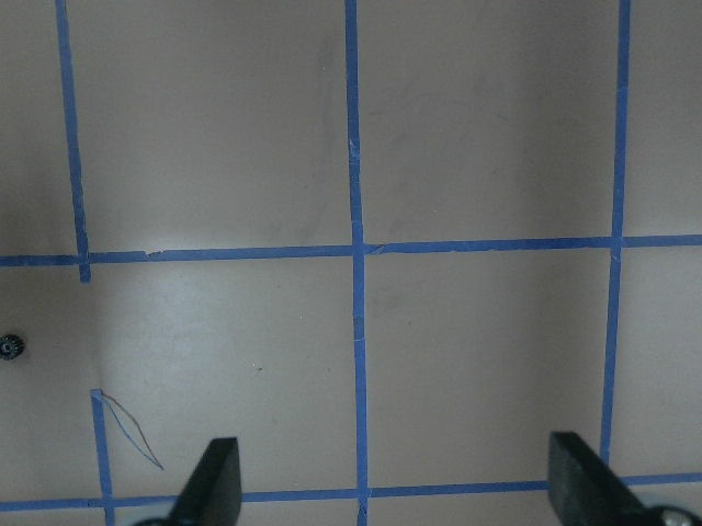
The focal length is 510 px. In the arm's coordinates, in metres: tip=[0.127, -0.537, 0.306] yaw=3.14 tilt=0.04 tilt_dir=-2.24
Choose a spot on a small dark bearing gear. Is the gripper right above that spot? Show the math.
Small dark bearing gear: at (11, 342)
Going straight down, the gripper lands at: (358, 300)
Offset right in the picture ≈ -0.316 m
Offset up in the picture ≈ -0.029 m
Picture right, in the arm's axes = (cos(yaw), sin(yaw)) = (cos(3.14), sin(3.14)) = (-1.000, 0.002)
Picture up, in the arm's axes = (-sin(yaw), cos(yaw)) = (-0.002, -1.000)
Move = offset right × picture right + offset up × picture up = -0.316 × (-1.000, 0.002) + (-0.029) × (-0.002, -1.000) = (0.316, 0.028) m
Target = tip + move = (0.127, -0.537) + (0.316, 0.028) = (0.443, -0.509) m
Length of the move = √(0.316² + 0.028²) = 0.317 m
Lined up (within 0.02 m)? 0.317 ≥ 0.02, so no
